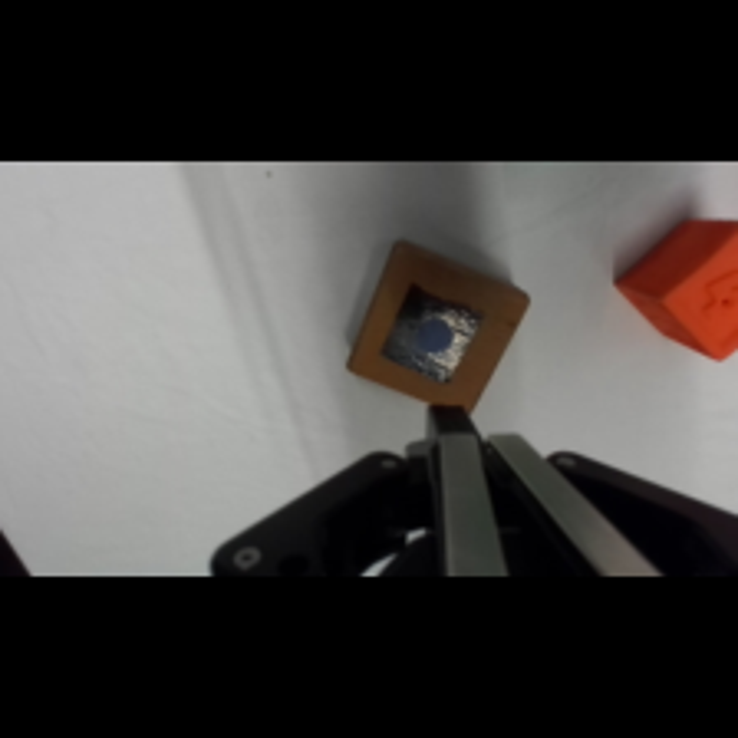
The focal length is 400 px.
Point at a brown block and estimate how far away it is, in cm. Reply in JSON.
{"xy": [502, 308], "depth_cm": 24.5}
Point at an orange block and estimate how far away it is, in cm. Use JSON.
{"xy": [686, 284], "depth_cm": 22.2}
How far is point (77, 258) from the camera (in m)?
0.288
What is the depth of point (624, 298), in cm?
27.3
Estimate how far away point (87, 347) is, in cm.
31.1
